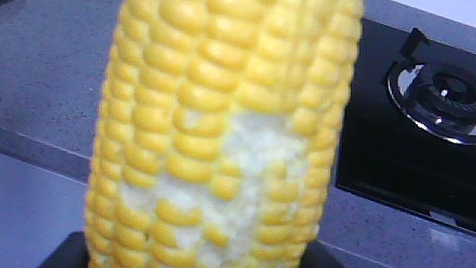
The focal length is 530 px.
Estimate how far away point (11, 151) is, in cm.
63.0
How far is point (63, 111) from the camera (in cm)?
63.6
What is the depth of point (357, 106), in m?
0.734
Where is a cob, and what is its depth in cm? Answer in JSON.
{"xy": [232, 55], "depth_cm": 8.3}
